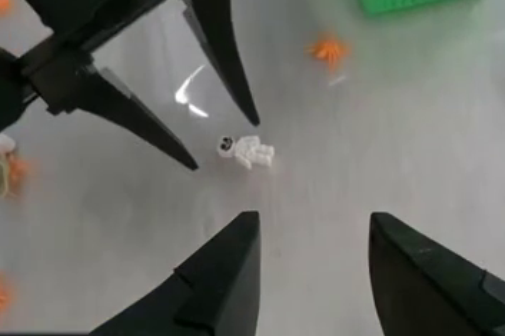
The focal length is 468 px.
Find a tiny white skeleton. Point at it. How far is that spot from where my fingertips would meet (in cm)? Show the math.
Where the fingertips would meet: pixel (325, 240), depth ≈ 10.9 cm
Tiny white skeleton: pixel (245, 150), depth ≈ 27.6 cm
Ahead = object depth − fingertip depth = 27.6 − 10.9 = 16.7 cm
Right of the fingertips ≈ -3.1 cm
Down from the fingertips ≈ -2.5 cm
Straight-line distance = √(ahead² + right² + down²) = √(16.7² + (-3.1)² + (-2.5)²) = 17.2 cm
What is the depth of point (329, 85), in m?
0.305
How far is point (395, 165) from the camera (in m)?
0.276
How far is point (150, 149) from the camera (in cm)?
29.7
